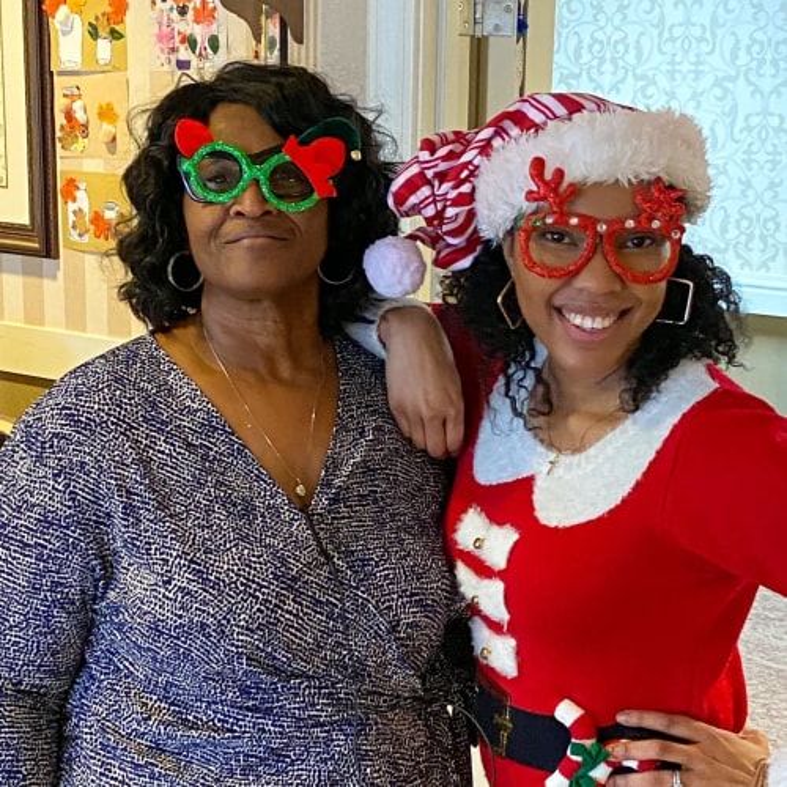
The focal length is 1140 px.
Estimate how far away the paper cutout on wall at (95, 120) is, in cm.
246.3
